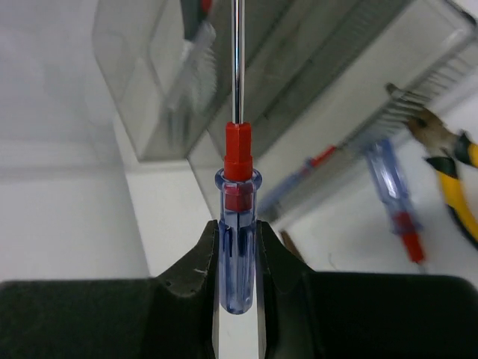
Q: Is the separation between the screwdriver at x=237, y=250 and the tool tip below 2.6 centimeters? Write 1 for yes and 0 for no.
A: 1
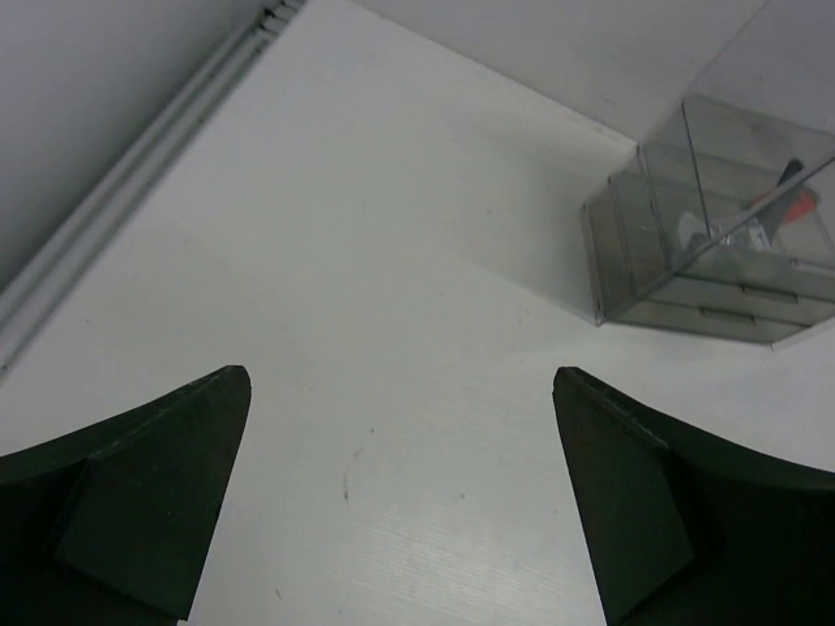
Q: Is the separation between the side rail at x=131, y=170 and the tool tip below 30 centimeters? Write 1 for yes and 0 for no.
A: 0
